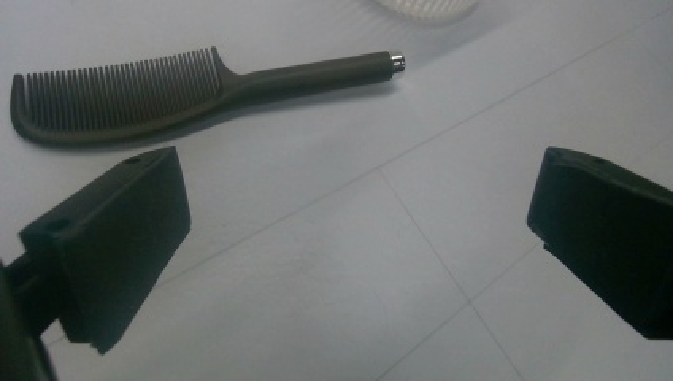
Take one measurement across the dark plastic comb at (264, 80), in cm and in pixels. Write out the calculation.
Real size ≈ 21.7 cm
Edge pixels: (12, 115), (403, 61)
Apparent size = √((403 - 12)² + (115 - 61)²) = 395 px
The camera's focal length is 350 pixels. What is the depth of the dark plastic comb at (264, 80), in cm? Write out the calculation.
Distance = focal length × real size / apparent size = 350 × 21.7 / 395 = 19.2 cm
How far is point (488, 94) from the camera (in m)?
0.25
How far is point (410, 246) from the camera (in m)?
0.20
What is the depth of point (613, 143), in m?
0.26
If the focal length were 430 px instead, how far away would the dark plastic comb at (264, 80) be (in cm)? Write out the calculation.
Distance = focal length × real size / apparent size = 430 × 21.7 / 395 = 23.6 cm
